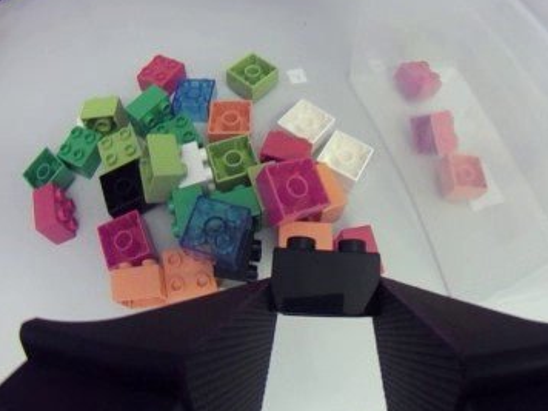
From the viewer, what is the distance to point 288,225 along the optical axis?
0.677 feet

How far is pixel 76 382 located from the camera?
41 mm

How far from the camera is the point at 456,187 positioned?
182 mm

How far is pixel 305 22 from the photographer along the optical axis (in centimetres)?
34.0

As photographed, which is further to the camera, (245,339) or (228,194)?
(228,194)

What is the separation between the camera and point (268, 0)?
1.170 ft

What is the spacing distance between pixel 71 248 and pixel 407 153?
25.5 centimetres

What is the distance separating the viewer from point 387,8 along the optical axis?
0.20 meters

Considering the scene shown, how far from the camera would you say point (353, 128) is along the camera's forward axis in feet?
0.92

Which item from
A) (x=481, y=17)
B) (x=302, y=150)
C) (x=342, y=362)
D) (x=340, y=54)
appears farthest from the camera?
(x=340, y=54)

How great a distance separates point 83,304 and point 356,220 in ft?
0.67

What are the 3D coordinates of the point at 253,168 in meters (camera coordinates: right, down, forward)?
(-0.013, -0.023, 0.223)

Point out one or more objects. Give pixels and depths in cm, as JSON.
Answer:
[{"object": "black brick", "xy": [330, 260], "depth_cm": 9.7}]

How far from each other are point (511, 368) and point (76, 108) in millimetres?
348

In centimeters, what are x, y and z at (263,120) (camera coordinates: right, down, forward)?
(-0.9, -6.8, 27.8)

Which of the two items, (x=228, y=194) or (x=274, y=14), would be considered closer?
(x=228, y=194)

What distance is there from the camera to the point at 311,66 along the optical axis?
0.31m

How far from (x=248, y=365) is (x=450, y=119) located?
162mm
